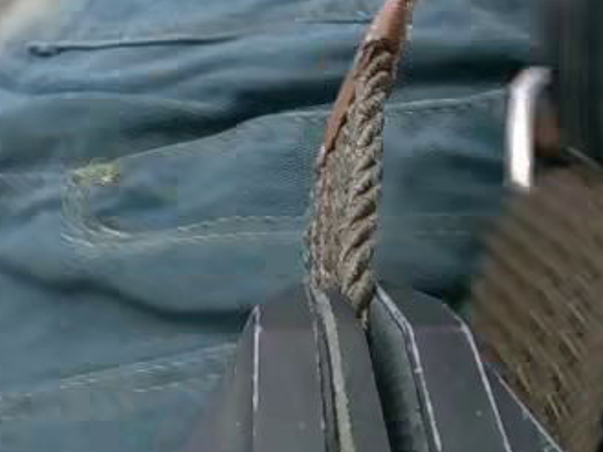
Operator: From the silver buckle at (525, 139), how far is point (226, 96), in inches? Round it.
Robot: Approx. 4 inches
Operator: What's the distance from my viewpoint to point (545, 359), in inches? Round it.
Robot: Approx. 4 inches
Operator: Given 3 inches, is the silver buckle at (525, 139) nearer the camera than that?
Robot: No
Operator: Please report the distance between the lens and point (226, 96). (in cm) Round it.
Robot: Approx. 23 centimetres
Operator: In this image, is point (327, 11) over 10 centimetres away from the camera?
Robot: Yes
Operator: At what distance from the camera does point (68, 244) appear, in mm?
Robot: Approx. 212 millimetres
